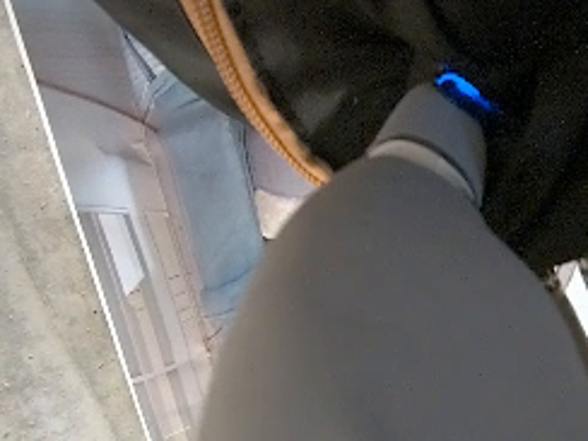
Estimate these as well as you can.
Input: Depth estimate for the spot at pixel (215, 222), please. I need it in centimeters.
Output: 78.3
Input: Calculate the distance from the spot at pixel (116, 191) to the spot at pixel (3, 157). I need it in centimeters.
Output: 17.7
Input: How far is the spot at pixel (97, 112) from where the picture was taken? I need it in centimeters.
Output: 85.7
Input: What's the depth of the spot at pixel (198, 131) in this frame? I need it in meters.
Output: 0.757
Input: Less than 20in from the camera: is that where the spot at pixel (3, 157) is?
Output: no
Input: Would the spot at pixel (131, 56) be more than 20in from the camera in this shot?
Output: yes
